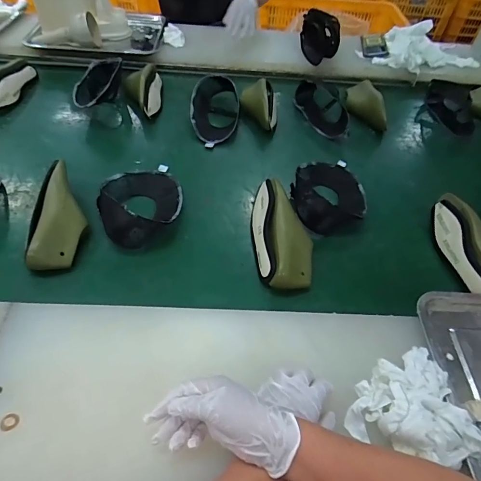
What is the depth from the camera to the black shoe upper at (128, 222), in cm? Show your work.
Opposite edges: (96, 203), (182, 203)
Actual span parallel to the image plane ≈ 16.9 cm
Span in the image = 182 - 96 = 86 px
Focal length ≈ 370 px
Depth = focal length * actual span / span in the image = 370 * 16.9 / 86 = 72.7 cm
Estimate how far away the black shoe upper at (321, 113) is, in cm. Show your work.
Opposite edges: (301, 81), (345, 134)
Actual span parallel to the image plane ≈ 18.1 cm
Span in the image = sqrt((345 - 301)^2 + (134 - 81)^2) = 69 px
Depth = focal length * actual span / span in the image = 370 * 18.1 / 69 = 97.1 cm
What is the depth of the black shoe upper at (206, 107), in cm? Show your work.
Opposite edges: (212, 75), (212, 147)
Actual span parallel to the image plane ≈ 18.6 cm
Span in the image = 147 - 75 = 72 px
Depth = focal length * actual span / span in the image = 370 * 18.6 / 72 = 95.6 cm
